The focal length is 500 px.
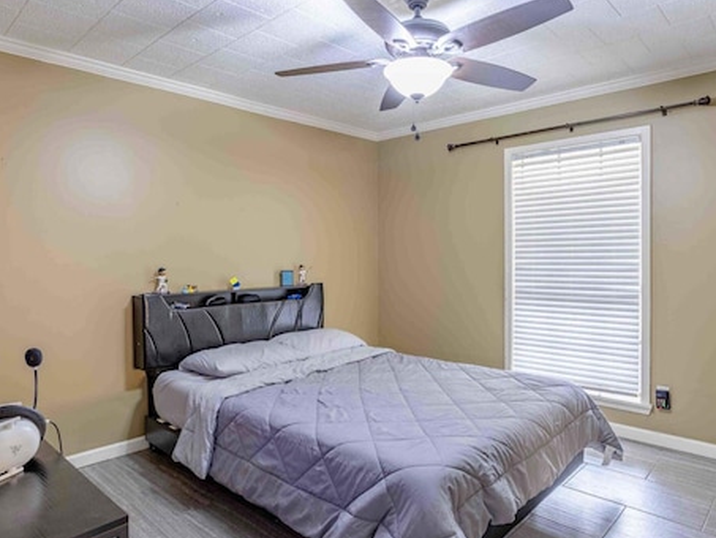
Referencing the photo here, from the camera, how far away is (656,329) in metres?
3.64

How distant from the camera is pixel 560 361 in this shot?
410 centimetres

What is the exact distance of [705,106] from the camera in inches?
135

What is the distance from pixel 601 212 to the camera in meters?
3.86

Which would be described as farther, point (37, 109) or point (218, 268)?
point (218, 268)

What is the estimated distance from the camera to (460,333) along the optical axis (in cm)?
461

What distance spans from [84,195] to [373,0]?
223cm

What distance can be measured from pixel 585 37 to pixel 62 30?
9.64 ft

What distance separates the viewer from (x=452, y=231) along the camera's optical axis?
183 inches

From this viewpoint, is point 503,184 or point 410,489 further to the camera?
point 503,184

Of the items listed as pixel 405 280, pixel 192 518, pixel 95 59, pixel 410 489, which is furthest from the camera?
pixel 405 280

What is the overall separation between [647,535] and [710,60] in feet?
9.35

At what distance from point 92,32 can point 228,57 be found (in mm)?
774

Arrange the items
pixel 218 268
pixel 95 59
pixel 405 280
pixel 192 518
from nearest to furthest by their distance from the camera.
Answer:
pixel 192 518 → pixel 95 59 → pixel 218 268 → pixel 405 280

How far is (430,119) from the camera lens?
4.65m

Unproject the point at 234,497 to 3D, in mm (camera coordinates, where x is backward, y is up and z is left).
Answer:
(-2750, -1264, 686)

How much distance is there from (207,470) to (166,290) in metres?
1.38

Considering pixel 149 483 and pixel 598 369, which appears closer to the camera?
pixel 149 483

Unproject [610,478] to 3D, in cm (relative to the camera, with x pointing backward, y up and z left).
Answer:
(-313, -126, -151)

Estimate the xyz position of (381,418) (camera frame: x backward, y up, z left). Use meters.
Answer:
(-2.42, -0.71, -0.11)

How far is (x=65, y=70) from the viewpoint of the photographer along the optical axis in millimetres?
2994

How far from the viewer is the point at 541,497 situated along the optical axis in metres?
2.52

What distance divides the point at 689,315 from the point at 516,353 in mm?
1262
